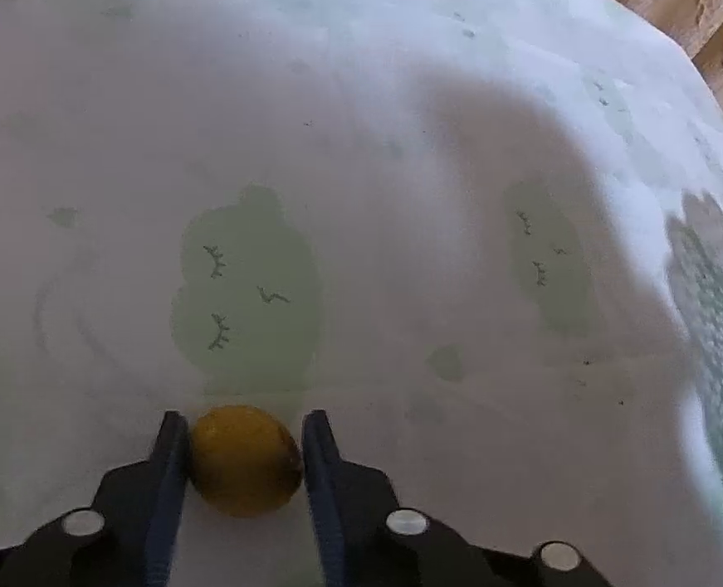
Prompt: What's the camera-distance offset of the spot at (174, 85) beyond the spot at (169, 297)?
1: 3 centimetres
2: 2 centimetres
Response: 1

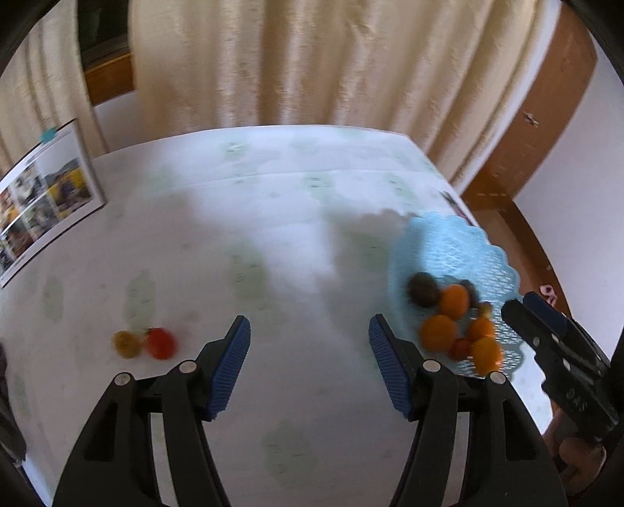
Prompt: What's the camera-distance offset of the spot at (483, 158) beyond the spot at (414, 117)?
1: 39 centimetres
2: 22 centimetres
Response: 1

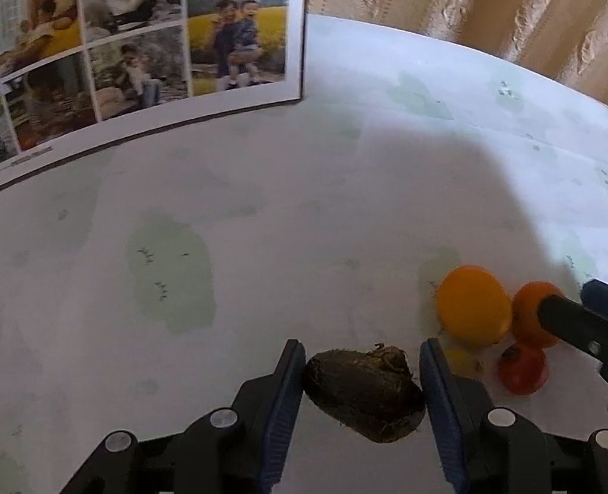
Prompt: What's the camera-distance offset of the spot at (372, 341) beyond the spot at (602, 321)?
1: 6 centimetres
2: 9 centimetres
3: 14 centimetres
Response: 1

